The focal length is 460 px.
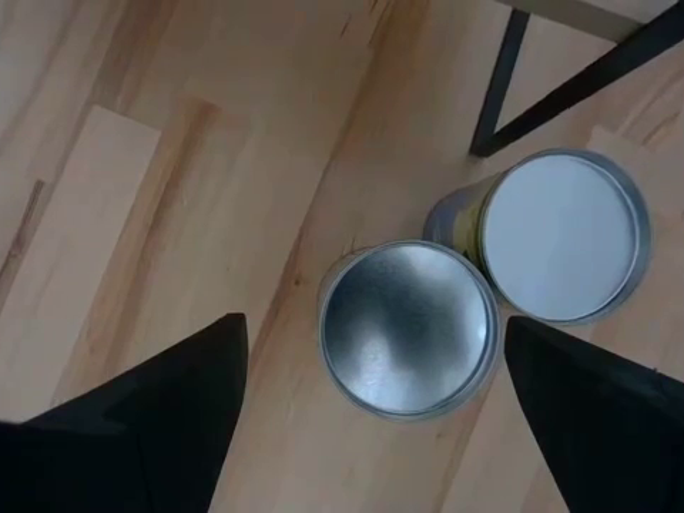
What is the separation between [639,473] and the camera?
6.6 centimetres

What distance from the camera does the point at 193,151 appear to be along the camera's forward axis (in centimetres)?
26.2

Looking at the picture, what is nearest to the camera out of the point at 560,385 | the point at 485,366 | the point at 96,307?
the point at 560,385

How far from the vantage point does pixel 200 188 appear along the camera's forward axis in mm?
262

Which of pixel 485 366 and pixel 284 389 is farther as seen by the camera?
pixel 284 389

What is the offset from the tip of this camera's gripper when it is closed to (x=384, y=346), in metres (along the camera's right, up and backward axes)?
(0.005, -0.014, -0.064)

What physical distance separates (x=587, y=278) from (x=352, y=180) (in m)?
0.137

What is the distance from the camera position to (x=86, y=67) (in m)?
0.259

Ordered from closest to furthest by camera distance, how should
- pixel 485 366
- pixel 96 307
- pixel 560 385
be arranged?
pixel 560 385 → pixel 485 366 → pixel 96 307

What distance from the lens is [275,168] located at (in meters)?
0.265

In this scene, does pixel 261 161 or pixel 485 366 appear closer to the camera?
pixel 485 366

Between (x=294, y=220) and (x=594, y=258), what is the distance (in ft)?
0.506

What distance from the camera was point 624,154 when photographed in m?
0.278

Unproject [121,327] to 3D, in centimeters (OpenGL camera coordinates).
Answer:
(-12.4, -4.0, -25.8)

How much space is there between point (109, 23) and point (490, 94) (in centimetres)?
22.3

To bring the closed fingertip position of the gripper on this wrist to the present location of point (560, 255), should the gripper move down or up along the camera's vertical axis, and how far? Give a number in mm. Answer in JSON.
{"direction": "up", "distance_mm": 20}

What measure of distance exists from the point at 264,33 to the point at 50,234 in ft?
0.544

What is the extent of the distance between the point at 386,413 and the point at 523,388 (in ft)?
0.285

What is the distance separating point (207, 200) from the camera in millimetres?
262

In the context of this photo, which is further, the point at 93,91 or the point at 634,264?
the point at 93,91

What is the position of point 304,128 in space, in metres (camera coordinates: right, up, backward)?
(-0.022, 0.073, -0.266)

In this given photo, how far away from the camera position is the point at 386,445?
267mm

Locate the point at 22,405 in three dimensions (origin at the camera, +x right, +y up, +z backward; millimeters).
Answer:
(-177, -83, -253)

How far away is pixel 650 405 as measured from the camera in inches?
2.54

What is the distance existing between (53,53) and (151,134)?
0.071 meters

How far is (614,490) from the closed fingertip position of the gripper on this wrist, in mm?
53

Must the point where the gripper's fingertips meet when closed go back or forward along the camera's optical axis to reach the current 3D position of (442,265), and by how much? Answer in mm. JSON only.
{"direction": "forward", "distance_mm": 65}
